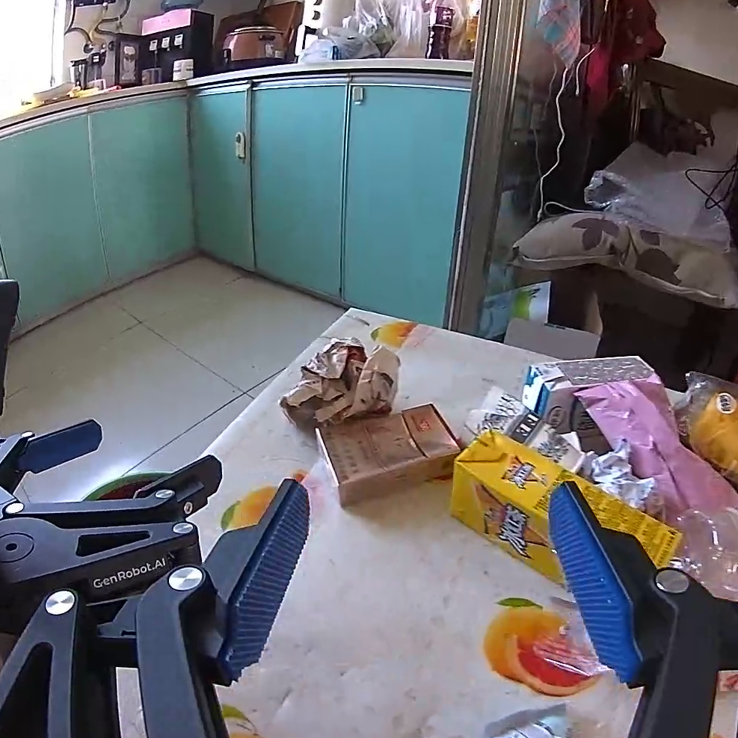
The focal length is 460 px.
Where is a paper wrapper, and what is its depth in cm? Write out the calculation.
Location: (342, 382)
Edge pixels: (295, 386), (398, 373)
Span in the image = √((398 - 295)² + (386 - 373)²) = 104 px
Physical span ≈ 7.4 cm
Depth = focal length · physical span / span in the image = 460 · 7.4 / 104 = 32.7 cm
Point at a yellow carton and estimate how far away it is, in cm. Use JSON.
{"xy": [504, 484], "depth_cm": 24.4}
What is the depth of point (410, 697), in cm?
18.8
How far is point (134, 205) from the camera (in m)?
1.386
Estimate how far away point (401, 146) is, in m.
1.048
